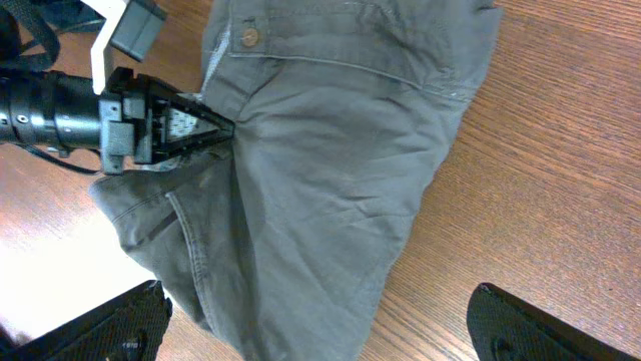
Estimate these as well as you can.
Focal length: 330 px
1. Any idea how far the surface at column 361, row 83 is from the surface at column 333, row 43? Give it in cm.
4.6 cm
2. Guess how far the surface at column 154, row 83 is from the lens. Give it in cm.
27.0 cm
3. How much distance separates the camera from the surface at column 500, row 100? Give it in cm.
24.3 cm
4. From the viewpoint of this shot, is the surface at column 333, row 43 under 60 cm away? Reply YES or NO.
YES
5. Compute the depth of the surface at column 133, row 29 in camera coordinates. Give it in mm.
231 mm
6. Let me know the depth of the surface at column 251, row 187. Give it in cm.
30.1 cm
